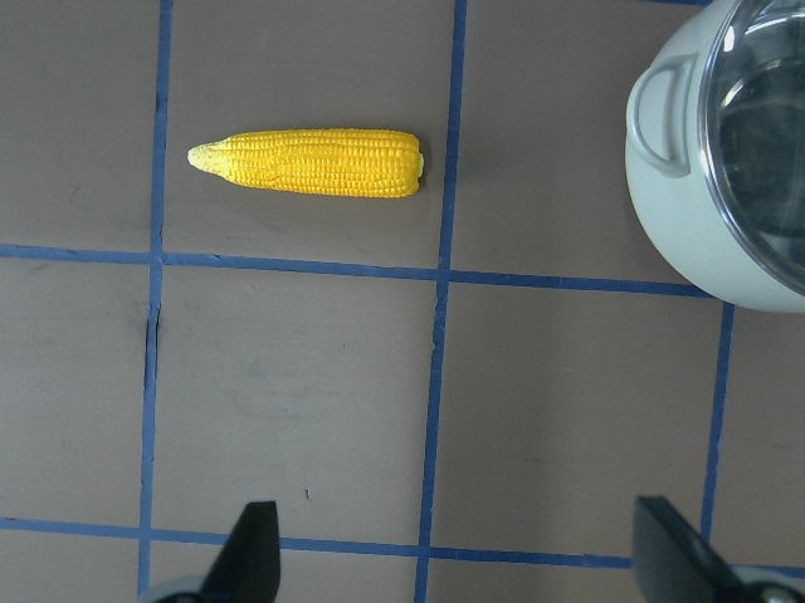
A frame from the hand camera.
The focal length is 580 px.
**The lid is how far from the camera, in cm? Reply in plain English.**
Maybe 43.1cm.

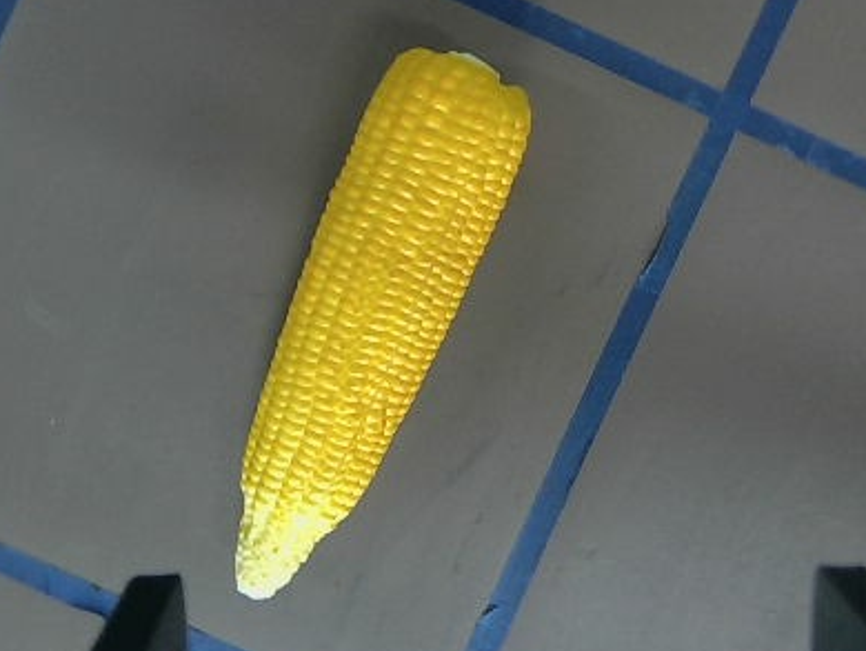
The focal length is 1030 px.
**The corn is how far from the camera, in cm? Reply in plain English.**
Maybe 30.0cm.

